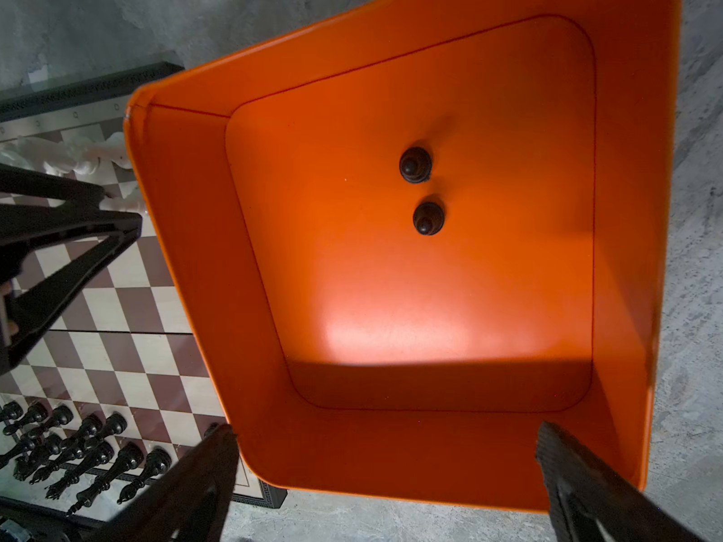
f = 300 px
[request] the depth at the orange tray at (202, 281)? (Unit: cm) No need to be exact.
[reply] From the lens, the orange tray at (202, 281) is about 15 cm away.
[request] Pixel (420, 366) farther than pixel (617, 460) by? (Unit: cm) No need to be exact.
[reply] The additional distance from the camera to pixel (420, 366), beyond pixel (617, 460), is 6 cm.
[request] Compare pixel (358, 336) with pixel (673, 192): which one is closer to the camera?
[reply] Of pixel (358, 336) and pixel (673, 192), nearest the camera position is pixel (673, 192).
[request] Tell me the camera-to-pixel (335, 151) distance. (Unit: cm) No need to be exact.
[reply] The range from the camera to pixel (335, 151) is 16 cm.
